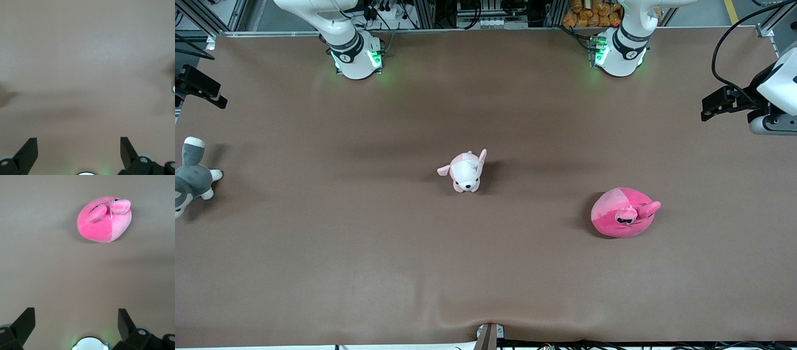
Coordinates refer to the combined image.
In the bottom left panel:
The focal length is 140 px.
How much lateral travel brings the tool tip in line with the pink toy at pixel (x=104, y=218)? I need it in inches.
Maybe 2.7 in to the right.
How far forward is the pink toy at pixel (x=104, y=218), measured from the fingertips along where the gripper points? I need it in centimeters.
The pink toy at pixel (x=104, y=218) is 28.7 cm ahead.
